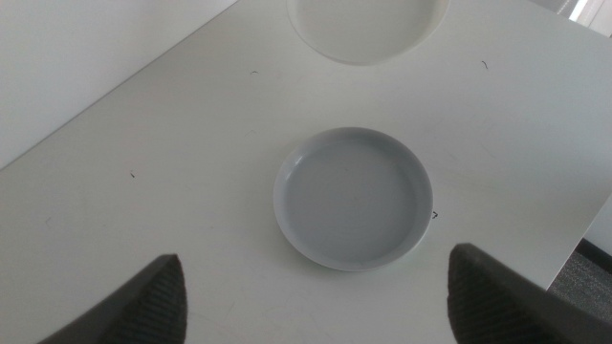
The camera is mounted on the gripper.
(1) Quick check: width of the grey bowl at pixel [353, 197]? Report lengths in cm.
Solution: about 18.0cm
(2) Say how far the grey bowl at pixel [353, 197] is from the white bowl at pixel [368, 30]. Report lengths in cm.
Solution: about 20.3cm
